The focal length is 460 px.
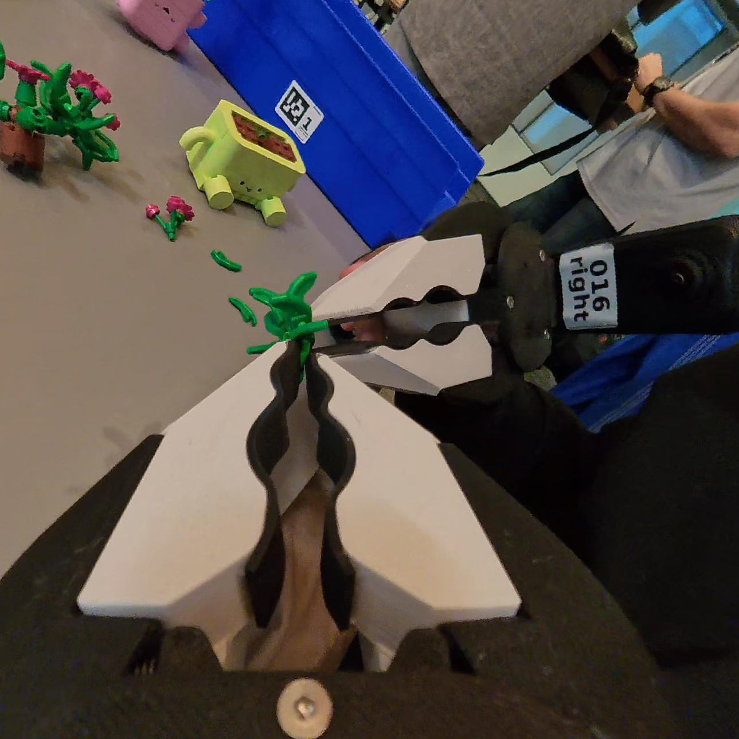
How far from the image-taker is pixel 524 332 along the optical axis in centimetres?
23.8

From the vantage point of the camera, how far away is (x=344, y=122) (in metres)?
0.407

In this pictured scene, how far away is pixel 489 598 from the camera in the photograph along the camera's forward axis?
0.067 meters

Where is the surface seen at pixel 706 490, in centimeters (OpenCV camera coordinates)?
(15.0, 5.7, 22.9)

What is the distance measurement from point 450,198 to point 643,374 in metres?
1.380

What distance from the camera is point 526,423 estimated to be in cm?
31.8

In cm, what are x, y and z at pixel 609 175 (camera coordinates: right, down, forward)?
(65.4, -53.3, 142.9)

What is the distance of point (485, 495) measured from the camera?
84mm

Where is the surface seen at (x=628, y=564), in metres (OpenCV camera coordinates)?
(0.117, 0.092, 0.227)

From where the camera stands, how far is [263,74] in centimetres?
41.3

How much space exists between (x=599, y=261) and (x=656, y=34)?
6462mm

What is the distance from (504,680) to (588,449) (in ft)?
1.030

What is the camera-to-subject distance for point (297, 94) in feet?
1.347

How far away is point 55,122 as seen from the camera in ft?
0.631

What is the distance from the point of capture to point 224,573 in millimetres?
64

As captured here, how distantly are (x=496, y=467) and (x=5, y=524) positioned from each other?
274mm

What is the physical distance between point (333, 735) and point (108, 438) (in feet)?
0.452
